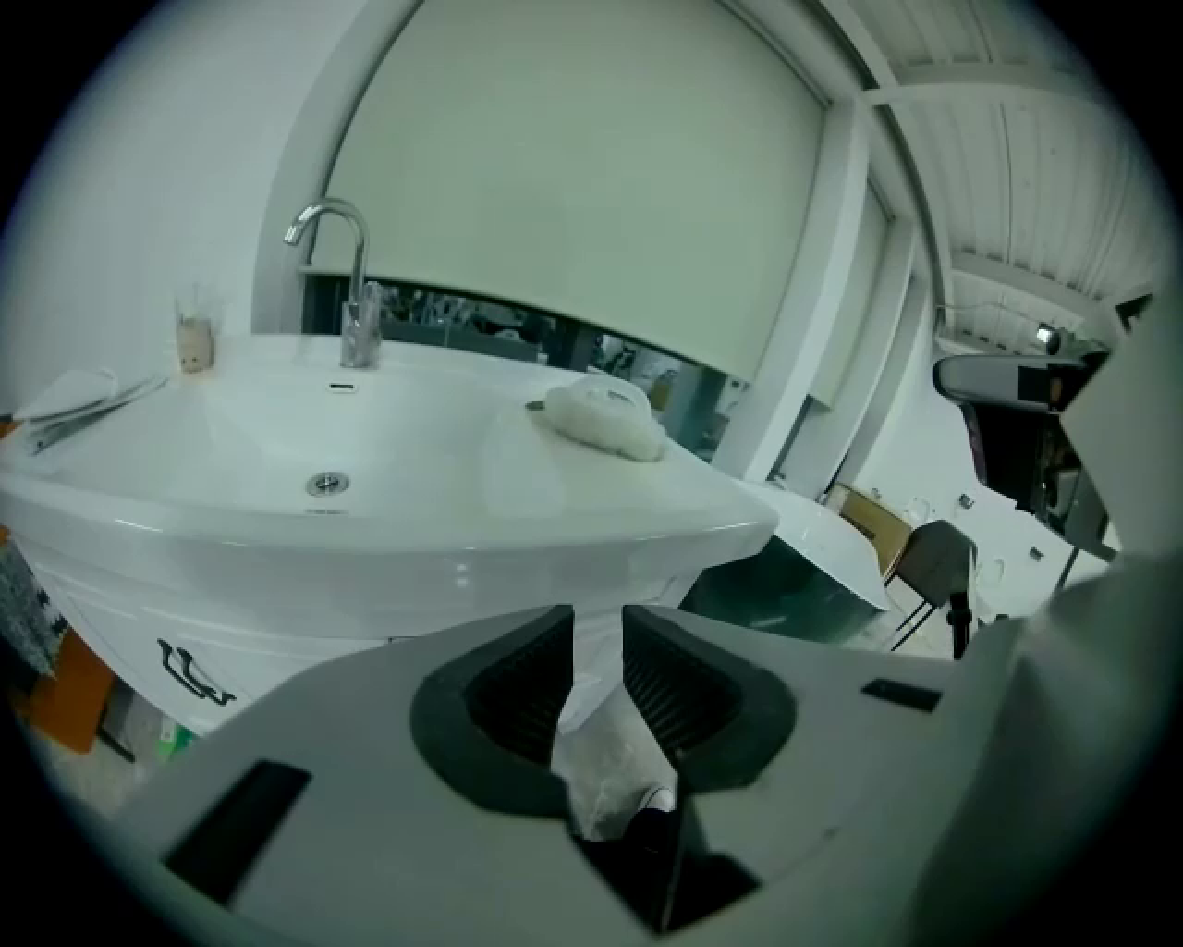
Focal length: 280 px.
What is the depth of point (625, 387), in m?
0.391
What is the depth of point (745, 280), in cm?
81.8
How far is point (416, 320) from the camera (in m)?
0.967
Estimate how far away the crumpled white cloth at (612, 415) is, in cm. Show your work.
Physical size ≈ 16.7 cm
Edge pixels: (546, 393), (663, 433)
Size in pixels = √((663 − 546)² + (433 − 393)²) = 124 px
Distance = focal length × physical size / size in pixels = 280 × 16.7 / 124 = 37.7 cm
